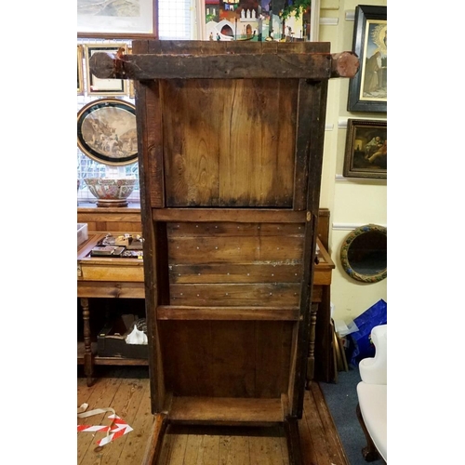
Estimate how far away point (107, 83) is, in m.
2.275
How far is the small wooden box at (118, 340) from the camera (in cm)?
210.4
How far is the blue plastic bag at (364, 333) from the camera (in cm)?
232.6
